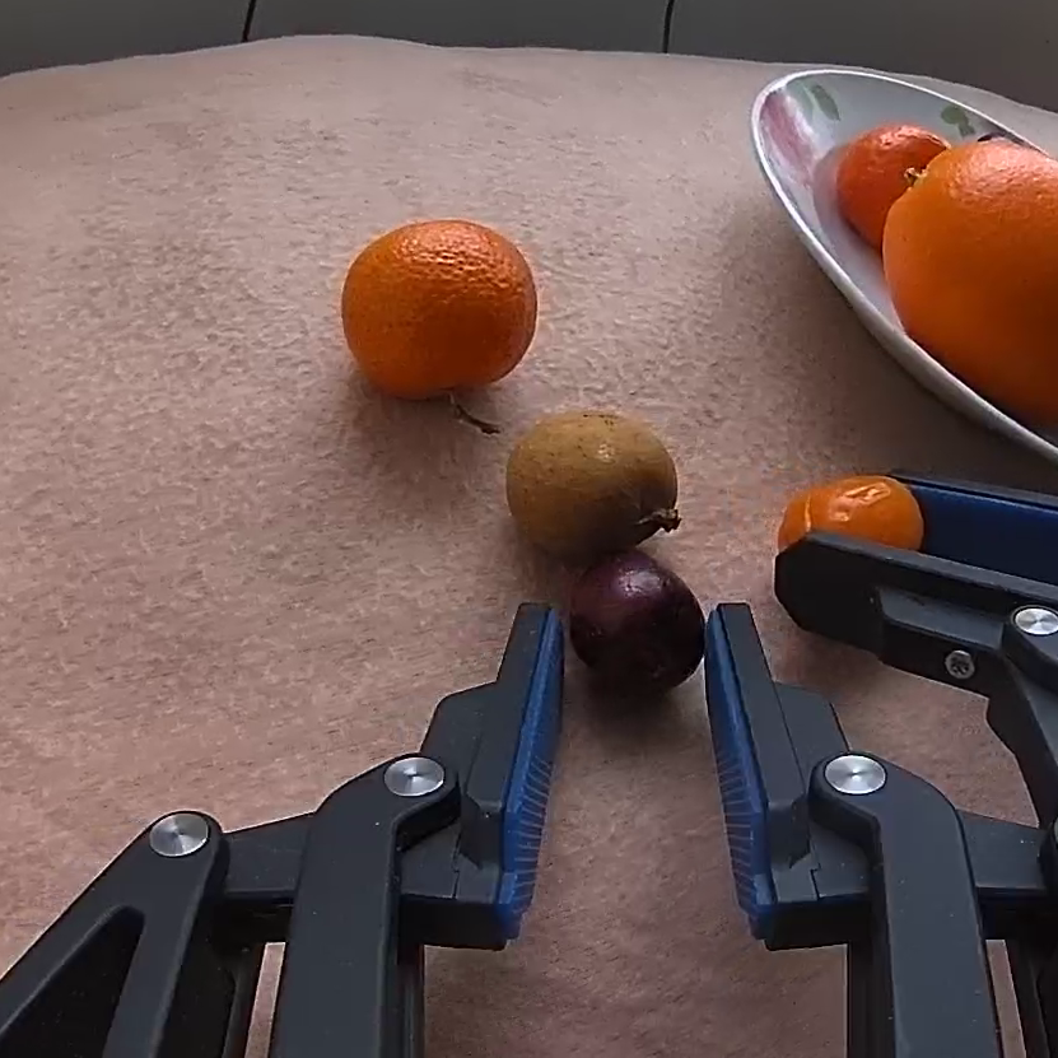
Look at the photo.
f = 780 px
For a two-finger grasp, how wide is the dark purple fruit @ (634, 621) (m)? Just the number.
0.020

How far away does the dark purple fruit @ (634, 621) sit from the point where this was shot (m)? Just the number.
0.117

Next, the distance between the dark purple fruit @ (634, 621) and the brown-green fruit @ (590, 481). Report lengths in m. Just the number.
0.024

